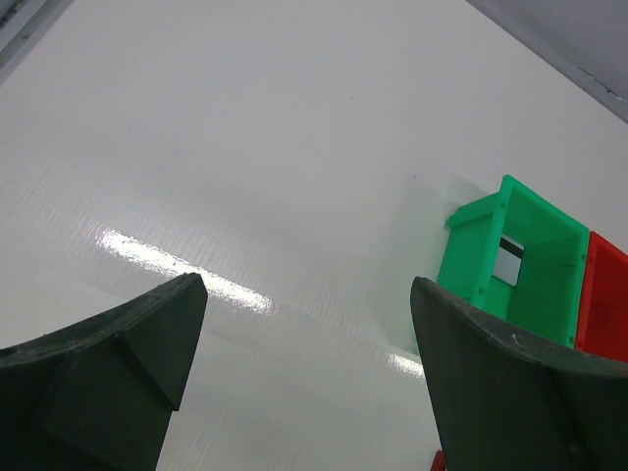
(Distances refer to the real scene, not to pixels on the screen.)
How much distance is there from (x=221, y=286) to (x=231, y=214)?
0.211 feet

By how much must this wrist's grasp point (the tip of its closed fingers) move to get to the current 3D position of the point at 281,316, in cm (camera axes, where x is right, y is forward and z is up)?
(-2.8, 19.1, -5.2)

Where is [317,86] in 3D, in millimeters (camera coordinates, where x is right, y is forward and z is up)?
(-1, 405, 161)

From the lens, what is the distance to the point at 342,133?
403 millimetres

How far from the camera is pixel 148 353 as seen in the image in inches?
3.98

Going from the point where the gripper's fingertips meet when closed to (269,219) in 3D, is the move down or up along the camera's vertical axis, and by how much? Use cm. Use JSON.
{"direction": "up", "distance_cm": 3.5}

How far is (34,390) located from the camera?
0.062 meters

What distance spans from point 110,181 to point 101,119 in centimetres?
5.5

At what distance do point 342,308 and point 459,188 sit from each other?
0.205 meters

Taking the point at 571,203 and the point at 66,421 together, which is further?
the point at 571,203

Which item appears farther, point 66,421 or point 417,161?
point 417,161

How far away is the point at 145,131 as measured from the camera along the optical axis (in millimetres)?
332

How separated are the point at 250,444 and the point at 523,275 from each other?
34.2cm

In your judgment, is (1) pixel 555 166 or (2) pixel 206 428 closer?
(2) pixel 206 428

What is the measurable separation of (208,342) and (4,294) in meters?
0.149

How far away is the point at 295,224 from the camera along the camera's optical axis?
36.3 cm

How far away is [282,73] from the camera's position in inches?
15.47

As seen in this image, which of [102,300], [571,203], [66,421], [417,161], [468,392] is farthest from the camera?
[571,203]

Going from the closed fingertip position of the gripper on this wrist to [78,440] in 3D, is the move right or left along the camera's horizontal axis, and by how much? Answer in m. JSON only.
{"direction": "left", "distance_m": 0.042}

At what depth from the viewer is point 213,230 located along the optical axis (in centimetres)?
33.5

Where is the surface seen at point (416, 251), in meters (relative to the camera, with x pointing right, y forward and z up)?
(0.104, 0.405, -0.013)

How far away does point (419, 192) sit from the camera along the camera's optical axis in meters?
0.423

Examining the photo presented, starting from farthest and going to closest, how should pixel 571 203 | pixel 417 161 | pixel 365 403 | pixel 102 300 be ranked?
pixel 571 203
pixel 417 161
pixel 365 403
pixel 102 300

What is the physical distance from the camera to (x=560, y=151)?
525 mm

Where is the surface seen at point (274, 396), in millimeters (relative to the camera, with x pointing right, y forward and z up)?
(-37, 324, -133)

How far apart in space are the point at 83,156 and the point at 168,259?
0.108 meters

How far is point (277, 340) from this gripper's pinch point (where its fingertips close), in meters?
0.201
